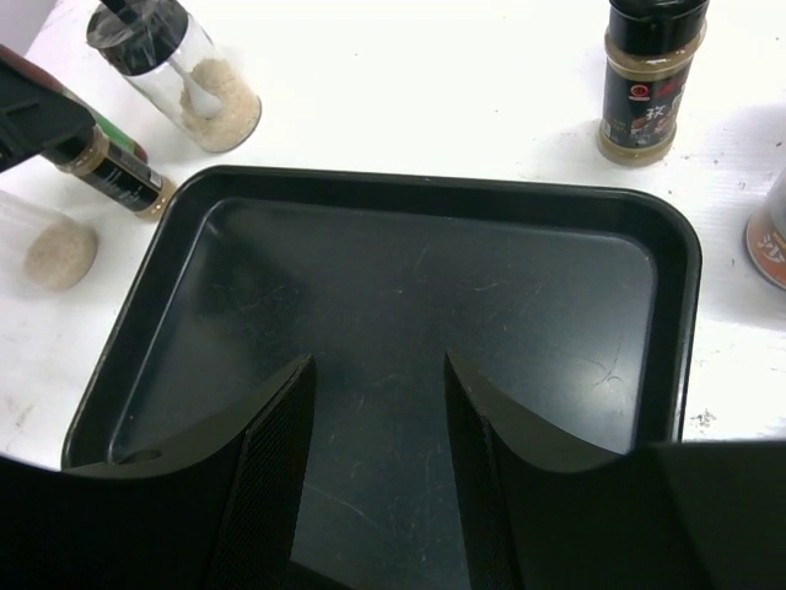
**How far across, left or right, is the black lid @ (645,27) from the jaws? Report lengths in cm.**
10.7 cm to the right to line up with the black lid @ (645,27).

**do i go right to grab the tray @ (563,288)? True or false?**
True.

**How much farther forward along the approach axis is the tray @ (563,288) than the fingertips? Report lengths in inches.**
3.6 in along the approach axis.

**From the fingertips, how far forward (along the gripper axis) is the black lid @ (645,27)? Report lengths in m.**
I'd say 0.127 m.

